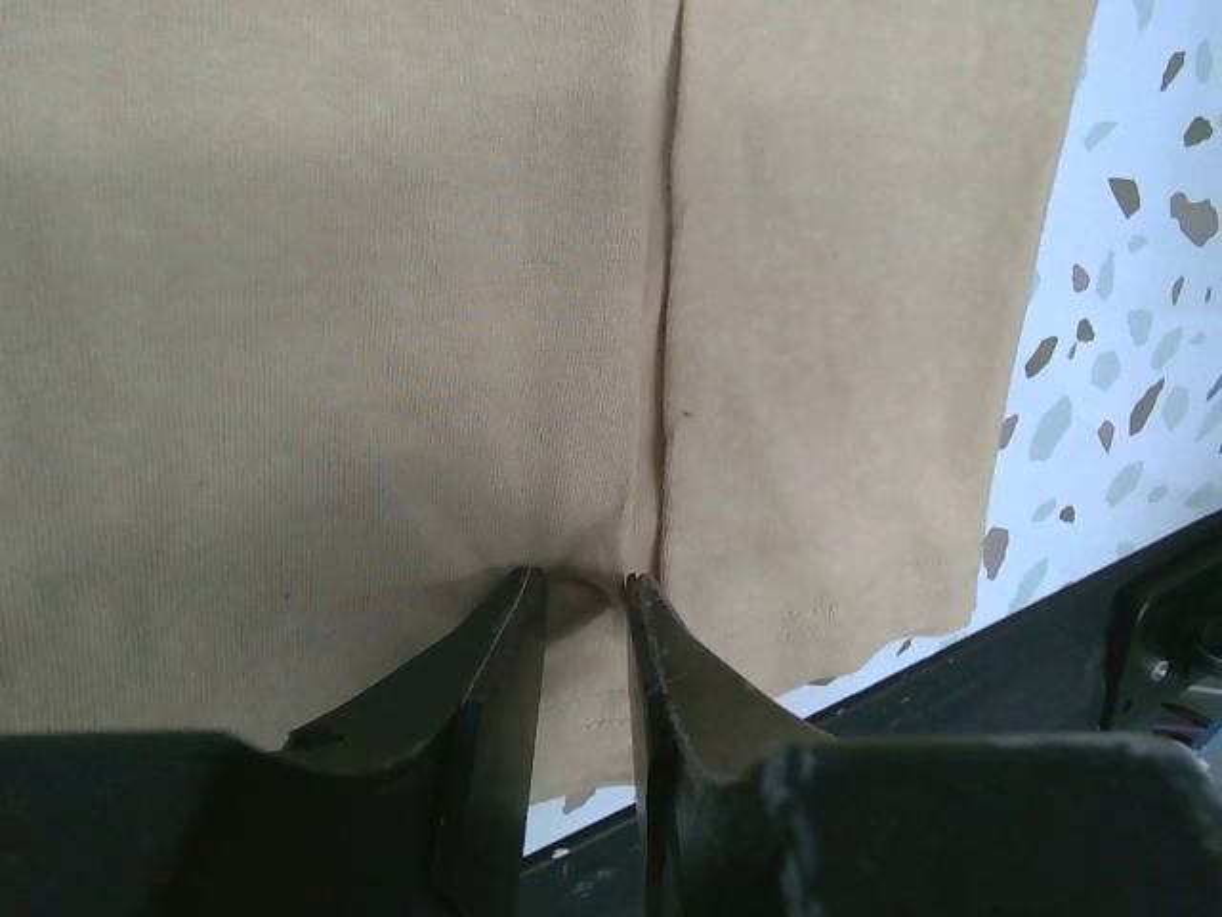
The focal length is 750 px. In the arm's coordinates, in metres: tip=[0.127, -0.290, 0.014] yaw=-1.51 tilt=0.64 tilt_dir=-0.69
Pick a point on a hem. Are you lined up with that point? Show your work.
Hem: at (577, 579)
Going straight down, the gripper lands at: (573, 577)
Gap right in the picture ≈ 0.001 m
Gap up in the picture ≈ -0.001 m
Picture right, in the arm's axes = (cos(yaw), sin(yaw)) = (cos(-1.51), sin(-1.51)) = (0.061, -0.998)
Picture up, in the arm's axes = (-sin(yaw), cos(yaw)) = (0.998, 0.061)
Move = gap right × picture right + gap up × picture up = 0.001 × (0.061, -0.998) + (-0.001) × (0.998, 0.061) = (-0.001, -0.001) m
New position = tip + move = (0.127, -0.290) + (-0.001, -0.001) = (0.126, -0.291) m
Distance to move = √((-0.001)² + (-0.001)²) = 0.001 m
Lined up (within 0.02 m)? 0.001 < 0.02, so yes
